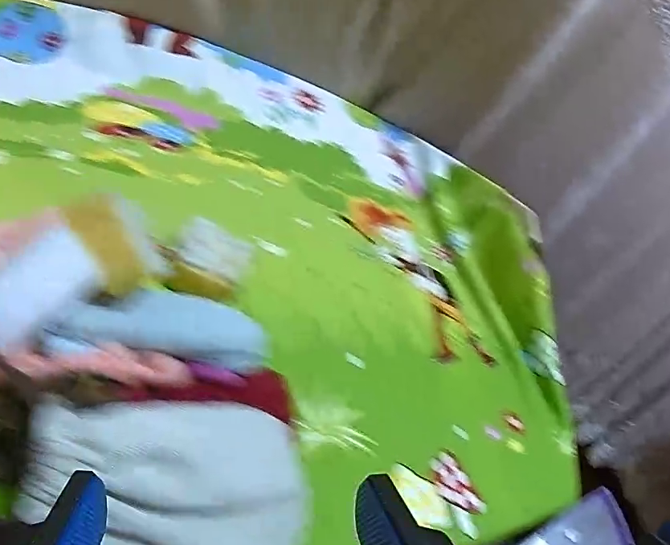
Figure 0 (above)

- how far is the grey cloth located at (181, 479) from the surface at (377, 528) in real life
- 11.3 cm
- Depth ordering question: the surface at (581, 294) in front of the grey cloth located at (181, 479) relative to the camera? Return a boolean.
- false
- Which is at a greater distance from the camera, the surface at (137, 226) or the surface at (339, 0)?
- the surface at (339, 0)
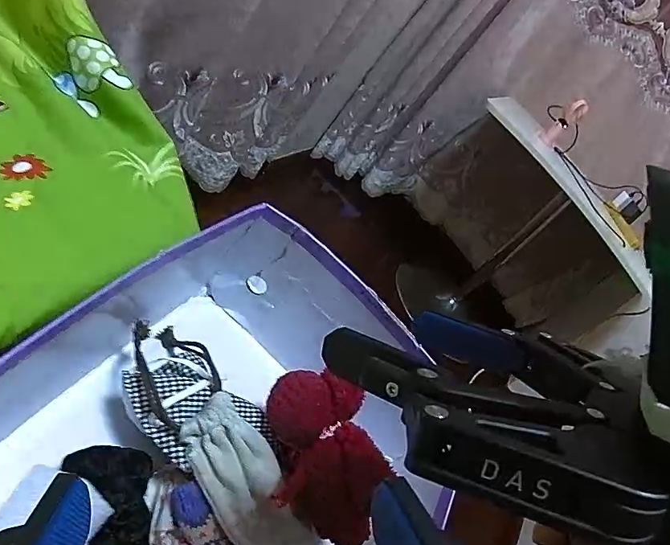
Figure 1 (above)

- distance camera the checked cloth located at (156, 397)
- 27.9 cm
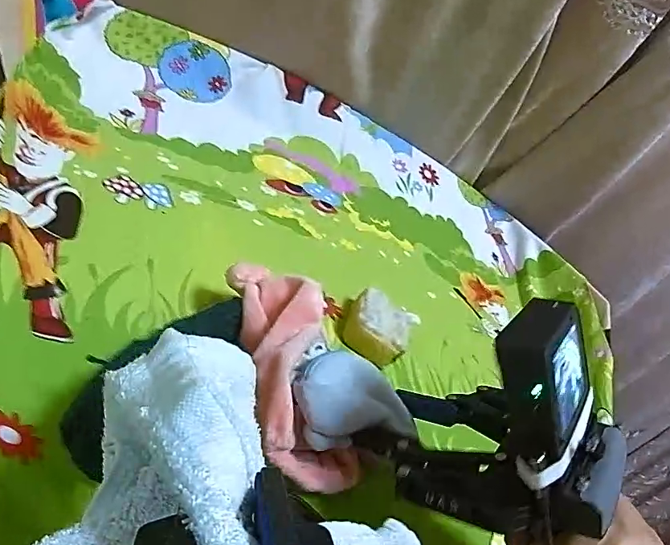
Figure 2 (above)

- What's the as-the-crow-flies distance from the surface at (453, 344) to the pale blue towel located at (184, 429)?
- 45.3 cm
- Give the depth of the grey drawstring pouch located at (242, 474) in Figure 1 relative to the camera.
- 28.1 cm
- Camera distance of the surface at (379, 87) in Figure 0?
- 74.6 cm
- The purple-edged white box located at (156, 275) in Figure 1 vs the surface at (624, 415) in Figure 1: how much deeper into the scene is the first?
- 15.4 cm
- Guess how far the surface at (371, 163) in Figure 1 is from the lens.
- 179.4 cm
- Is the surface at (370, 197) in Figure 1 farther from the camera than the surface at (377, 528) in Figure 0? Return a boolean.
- true
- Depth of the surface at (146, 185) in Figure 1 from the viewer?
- 32.7 cm
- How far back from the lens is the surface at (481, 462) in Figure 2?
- 25.9 cm
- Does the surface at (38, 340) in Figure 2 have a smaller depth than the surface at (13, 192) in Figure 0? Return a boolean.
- true
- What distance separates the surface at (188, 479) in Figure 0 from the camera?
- 18.1 cm
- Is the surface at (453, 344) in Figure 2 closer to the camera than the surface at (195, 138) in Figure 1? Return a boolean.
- true
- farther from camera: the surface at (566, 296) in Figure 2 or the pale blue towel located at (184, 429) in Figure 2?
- the surface at (566, 296) in Figure 2
